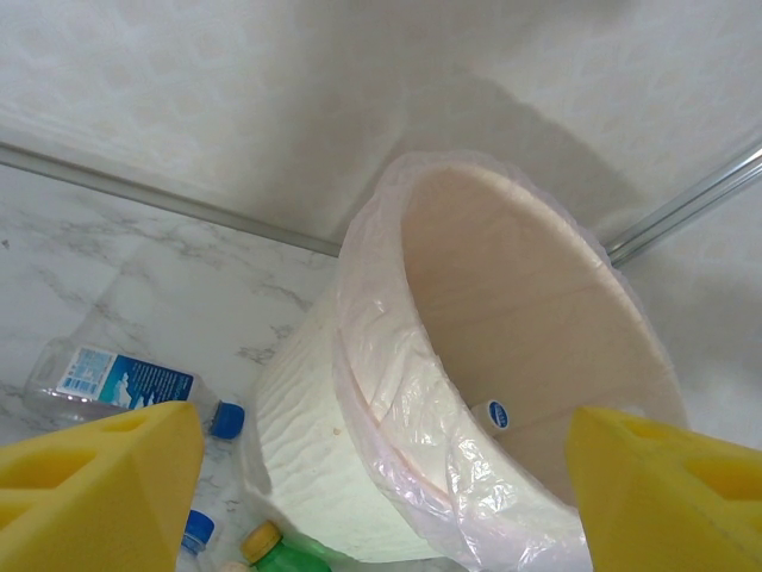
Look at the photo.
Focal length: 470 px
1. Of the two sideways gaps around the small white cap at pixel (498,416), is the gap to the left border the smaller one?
no
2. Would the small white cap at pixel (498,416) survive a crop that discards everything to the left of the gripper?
yes
